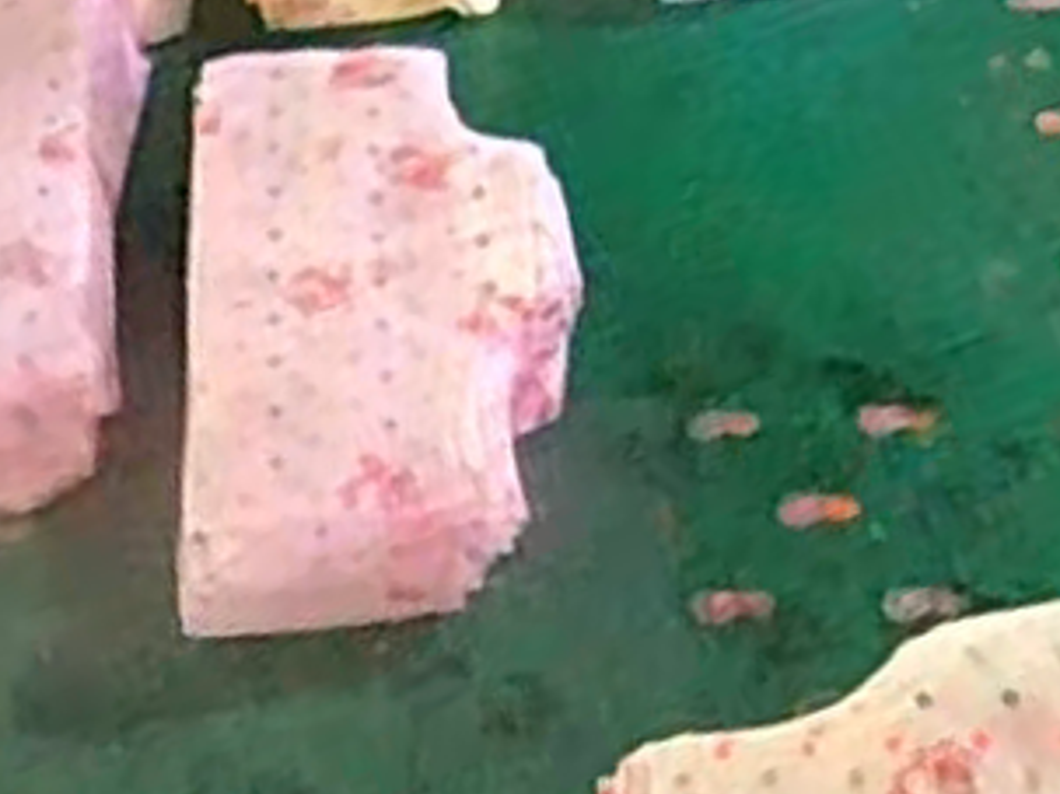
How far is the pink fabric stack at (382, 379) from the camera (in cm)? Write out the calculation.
Endpoints: (385, 44), (370, 628)
Physical size ≈ 26.5 cm
Size in pixels = √((385 − 370)² + (628 − 44)²) = 584 px
Focal length ≈ 2150 px
Distance = focal length × physical size / size in pixels = 2150 × 26.5 / 584 = 97.6 cm
